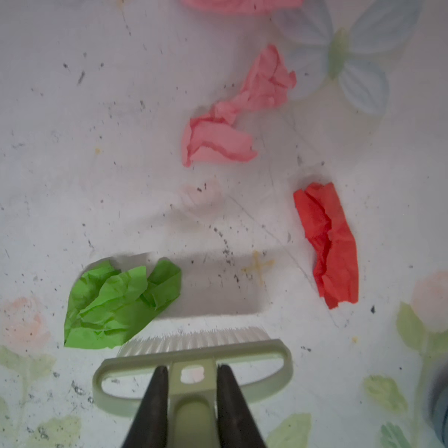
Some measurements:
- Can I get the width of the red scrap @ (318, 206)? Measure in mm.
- Looks like 29 millimeters.
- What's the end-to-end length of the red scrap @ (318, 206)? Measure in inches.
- 3.3 inches end to end.
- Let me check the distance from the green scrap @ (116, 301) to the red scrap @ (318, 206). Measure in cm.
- About 16.4 centimeters, straight-line.
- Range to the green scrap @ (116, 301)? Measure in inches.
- 7.7 inches, roughly.
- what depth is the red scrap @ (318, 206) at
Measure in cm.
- About 18.0 centimeters from the camera.
